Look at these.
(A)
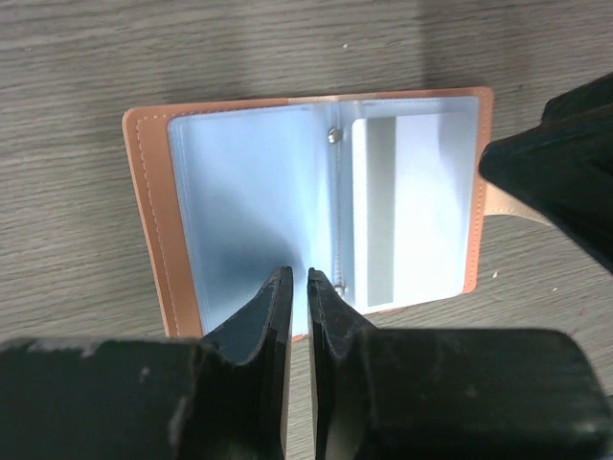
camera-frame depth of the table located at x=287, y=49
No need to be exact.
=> The camera is 15 cm from the table located at x=287, y=49.
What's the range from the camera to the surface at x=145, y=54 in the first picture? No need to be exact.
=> Roughly 13 cm from the viewpoint.
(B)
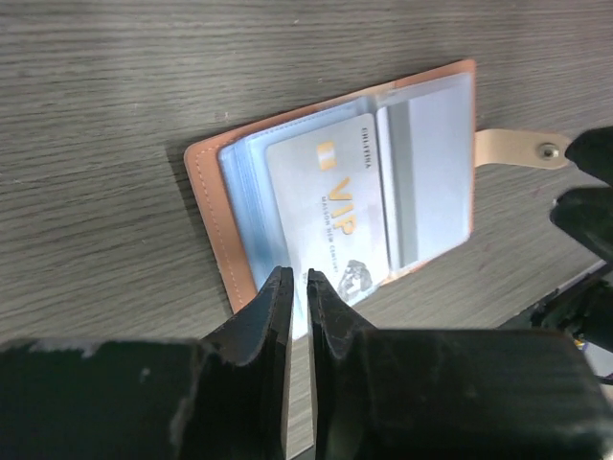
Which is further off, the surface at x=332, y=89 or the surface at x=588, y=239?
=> The surface at x=332, y=89 lies farther out.
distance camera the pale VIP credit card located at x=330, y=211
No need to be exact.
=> Roughly 17 cm from the viewpoint.
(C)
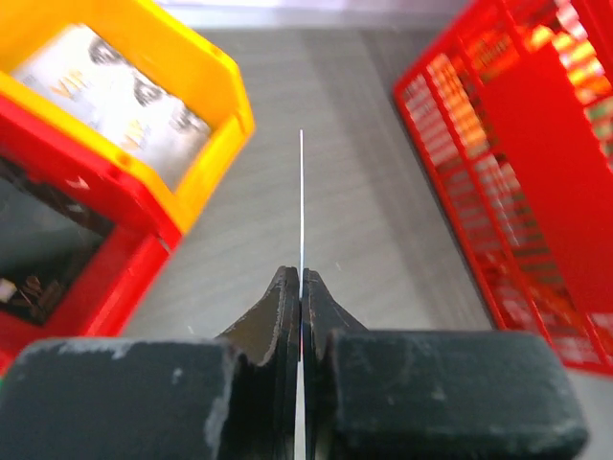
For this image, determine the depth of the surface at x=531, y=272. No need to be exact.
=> 40 cm, roughly.
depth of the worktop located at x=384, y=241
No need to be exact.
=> It's roughly 42 cm from the lens.
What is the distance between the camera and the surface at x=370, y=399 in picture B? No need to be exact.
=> Its depth is about 3 cm.
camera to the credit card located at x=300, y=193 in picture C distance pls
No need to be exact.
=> That's 38 cm.
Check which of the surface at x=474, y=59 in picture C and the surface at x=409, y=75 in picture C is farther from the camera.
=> The surface at x=409, y=75 in picture C.
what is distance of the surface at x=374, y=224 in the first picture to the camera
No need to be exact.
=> About 16 cm from the camera.
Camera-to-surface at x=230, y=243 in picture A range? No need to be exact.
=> Estimated at 15 cm.
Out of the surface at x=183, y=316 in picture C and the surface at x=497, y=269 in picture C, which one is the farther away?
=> I'd go with the surface at x=497, y=269 in picture C.
